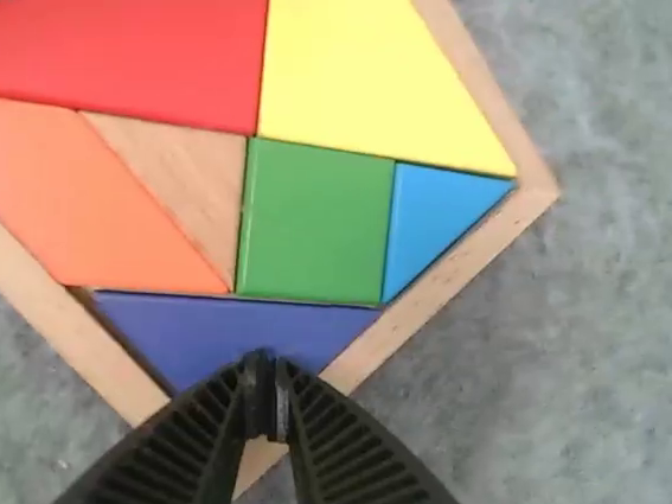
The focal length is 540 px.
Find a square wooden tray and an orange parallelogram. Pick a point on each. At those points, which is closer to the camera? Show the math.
Square wooden tray: at (468, 249), depth ≈ 13.7 cm
Orange parallelogram: at (56, 191), depth ≈ 10.8 cm
Compare the depths: 10.8 < 13.7
Answer: orange parallelogram
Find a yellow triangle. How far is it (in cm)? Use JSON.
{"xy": [370, 84], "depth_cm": 12.6}
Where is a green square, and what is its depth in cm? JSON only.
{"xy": [317, 218], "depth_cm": 12.3}
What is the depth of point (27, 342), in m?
0.115
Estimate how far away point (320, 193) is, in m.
0.123
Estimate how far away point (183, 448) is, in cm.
9.7
